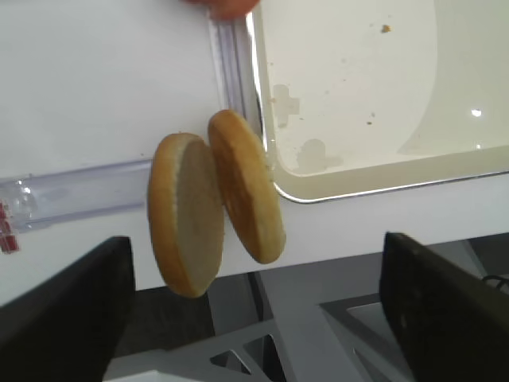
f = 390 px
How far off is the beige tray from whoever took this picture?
25.9 centimeters
